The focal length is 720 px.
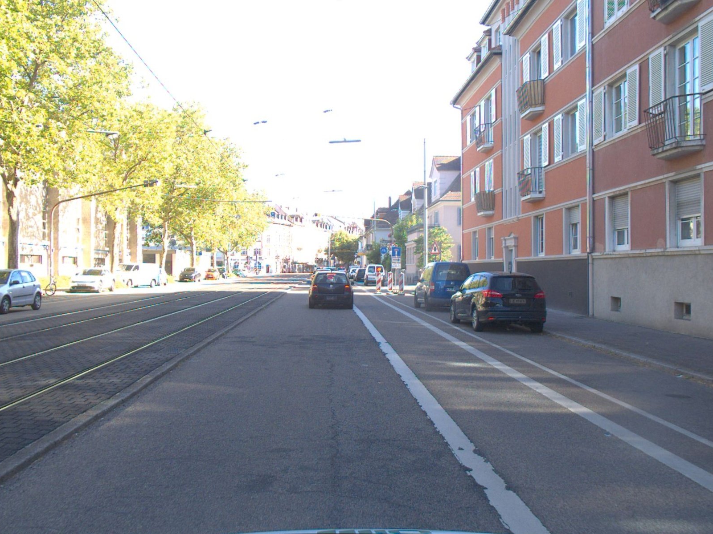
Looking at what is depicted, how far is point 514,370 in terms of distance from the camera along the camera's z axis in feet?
37.4

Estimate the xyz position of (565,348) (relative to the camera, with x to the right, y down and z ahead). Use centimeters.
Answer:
(426, 159, 1480)

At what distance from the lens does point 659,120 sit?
17.9 metres

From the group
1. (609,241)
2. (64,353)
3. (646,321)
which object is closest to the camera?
(64,353)

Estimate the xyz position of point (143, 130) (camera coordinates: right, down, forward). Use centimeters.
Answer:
(-1447, -888, 4845)

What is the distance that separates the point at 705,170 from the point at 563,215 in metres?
9.39

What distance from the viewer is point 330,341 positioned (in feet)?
49.7

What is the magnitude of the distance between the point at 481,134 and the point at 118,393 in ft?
105

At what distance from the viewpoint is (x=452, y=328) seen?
63.4 feet

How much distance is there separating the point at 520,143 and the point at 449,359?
19815 mm

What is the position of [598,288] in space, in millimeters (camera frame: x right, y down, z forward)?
(7273, 612, 21869)

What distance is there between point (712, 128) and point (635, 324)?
5491mm

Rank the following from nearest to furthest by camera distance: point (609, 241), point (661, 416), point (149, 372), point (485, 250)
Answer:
point (661, 416) < point (149, 372) < point (609, 241) < point (485, 250)

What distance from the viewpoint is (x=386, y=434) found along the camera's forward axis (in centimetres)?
677

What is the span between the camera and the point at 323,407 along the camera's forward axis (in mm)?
7931

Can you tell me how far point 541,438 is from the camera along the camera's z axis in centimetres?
675

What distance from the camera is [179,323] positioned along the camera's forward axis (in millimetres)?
18147

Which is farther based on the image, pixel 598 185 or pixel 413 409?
pixel 598 185

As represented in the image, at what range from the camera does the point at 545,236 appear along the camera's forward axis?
27.0 meters

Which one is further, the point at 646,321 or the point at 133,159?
the point at 133,159

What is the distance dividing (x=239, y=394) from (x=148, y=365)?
8.19ft

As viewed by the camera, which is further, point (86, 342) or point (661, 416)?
point (86, 342)

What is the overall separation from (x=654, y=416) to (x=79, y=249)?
189 ft
